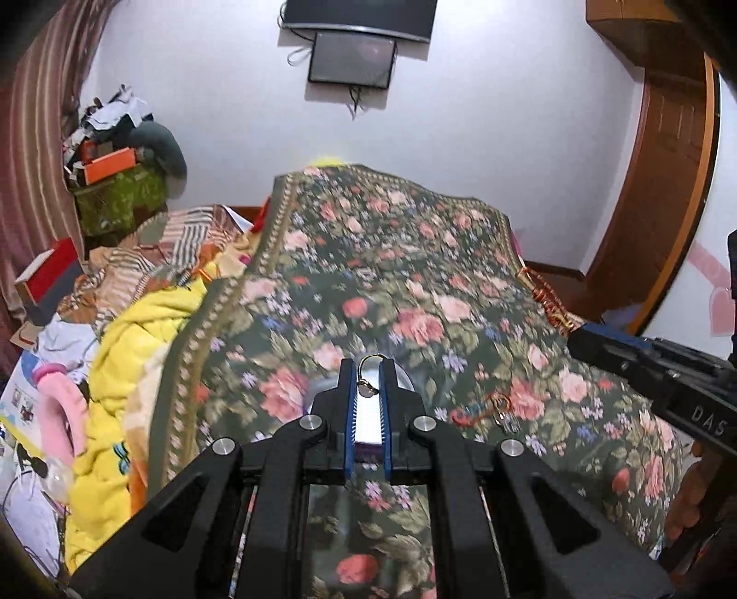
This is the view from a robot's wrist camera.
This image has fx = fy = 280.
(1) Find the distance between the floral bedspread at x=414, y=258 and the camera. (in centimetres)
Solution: About 51.3 centimetres.
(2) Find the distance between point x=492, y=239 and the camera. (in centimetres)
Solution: About 80.8 centimetres.
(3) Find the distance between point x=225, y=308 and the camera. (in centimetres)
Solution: About 32.1 centimetres.
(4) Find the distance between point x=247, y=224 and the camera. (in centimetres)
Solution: About 89.6 centimetres.
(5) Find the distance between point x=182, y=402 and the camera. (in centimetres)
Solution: About 22.6 centimetres.
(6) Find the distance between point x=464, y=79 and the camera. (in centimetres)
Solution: About 112.4 centimetres.
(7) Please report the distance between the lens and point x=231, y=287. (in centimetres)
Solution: About 36.5 centimetres.
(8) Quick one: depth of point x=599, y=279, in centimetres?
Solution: About 169.0 centimetres.
